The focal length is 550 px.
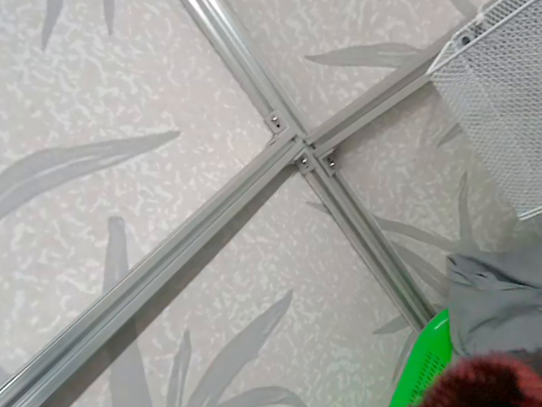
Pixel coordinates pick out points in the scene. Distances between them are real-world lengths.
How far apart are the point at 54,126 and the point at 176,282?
7.38 inches

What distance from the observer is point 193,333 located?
0.612 m

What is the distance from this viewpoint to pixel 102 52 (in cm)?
67.0

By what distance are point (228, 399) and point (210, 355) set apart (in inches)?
1.92

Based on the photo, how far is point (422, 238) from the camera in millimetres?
769

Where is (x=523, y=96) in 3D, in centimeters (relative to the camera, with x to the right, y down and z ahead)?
(24.6, -9.7, 51.6)

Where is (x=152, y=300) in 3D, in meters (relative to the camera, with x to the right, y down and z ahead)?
(-0.118, 0.096, 0.599)

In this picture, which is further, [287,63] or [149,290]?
[287,63]

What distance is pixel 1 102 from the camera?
1.914 feet

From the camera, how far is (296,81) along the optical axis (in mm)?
759

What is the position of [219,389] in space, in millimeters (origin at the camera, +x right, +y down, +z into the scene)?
(-53, 190, 606)

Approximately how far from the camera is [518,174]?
527mm

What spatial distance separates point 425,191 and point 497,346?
219mm

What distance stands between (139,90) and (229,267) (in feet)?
0.699

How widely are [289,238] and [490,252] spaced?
10.26 inches

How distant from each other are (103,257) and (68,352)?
4.35 inches

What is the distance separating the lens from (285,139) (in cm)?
74.9

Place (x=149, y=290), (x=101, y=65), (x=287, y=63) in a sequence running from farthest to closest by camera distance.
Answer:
(x=287, y=63)
(x=101, y=65)
(x=149, y=290)

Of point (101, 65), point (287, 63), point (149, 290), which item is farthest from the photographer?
point (287, 63)

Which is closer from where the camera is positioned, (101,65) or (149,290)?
(149,290)

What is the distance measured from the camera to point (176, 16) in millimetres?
752

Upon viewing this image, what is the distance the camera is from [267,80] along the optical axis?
0.775 m
